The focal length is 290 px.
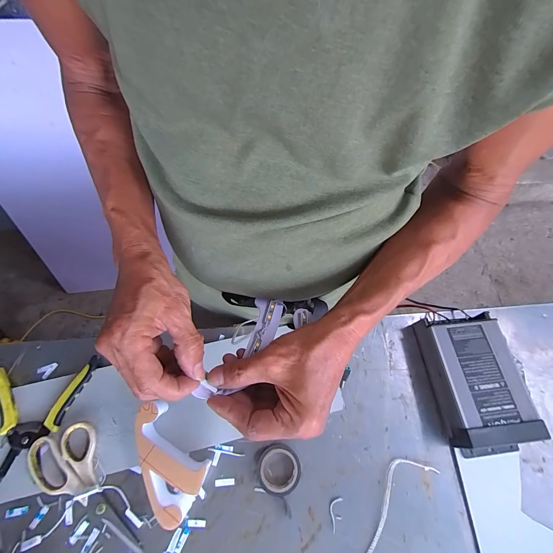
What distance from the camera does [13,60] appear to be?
2.373 feet

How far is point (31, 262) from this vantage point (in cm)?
130.9

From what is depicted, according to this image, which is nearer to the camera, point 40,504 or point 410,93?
point 410,93

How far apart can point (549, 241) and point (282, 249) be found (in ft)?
5.932

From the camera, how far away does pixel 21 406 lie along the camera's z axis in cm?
40.3

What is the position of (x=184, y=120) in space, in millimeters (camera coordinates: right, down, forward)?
(-76, -128, 237)

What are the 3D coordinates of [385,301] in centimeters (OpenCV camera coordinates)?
(9.8, 2.2, 25.7)

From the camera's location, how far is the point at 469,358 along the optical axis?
16.36 inches

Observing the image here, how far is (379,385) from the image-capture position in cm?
44.2

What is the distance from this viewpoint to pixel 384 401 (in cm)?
43.3

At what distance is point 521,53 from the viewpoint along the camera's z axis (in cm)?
14.1

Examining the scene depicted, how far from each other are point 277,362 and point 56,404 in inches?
14.19

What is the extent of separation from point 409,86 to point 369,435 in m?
0.421

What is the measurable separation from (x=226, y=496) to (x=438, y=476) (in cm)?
28.5

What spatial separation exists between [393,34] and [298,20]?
48mm

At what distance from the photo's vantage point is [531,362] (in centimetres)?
46.0

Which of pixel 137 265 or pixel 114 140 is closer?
pixel 137 265

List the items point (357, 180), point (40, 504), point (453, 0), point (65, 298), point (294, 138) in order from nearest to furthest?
point (453, 0) → point (294, 138) → point (357, 180) → point (40, 504) → point (65, 298)

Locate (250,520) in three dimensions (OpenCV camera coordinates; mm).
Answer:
(-34, 312, 368)

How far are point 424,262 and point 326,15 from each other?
0.212m

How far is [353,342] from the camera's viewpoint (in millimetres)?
248

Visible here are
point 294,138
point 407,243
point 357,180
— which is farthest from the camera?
point 407,243

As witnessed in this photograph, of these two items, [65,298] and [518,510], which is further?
[65,298]
